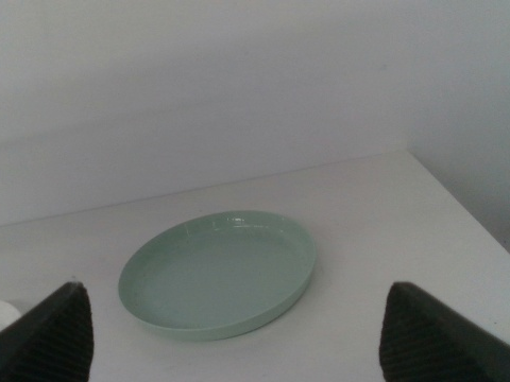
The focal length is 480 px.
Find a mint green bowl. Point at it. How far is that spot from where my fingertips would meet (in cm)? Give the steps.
Where the fingertips would meet: pixel (234, 322), depth ≈ 11.9 cm
Mint green bowl: pixel (222, 270), depth ≈ 45.8 cm
Ahead = object depth - fingertip depth = 45.8 - 11.9 = 33.9 cm
Right of the fingertips ≈ 1.0 cm
Down from the fingertips ≈ 4.1 cm
Straight-line distance = √(ahead² + right² + down²) = √(33.9² + 1.0² + 4.1²) = 34.2 cm
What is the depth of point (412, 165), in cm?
58.8
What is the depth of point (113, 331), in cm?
41.4
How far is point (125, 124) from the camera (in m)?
0.61
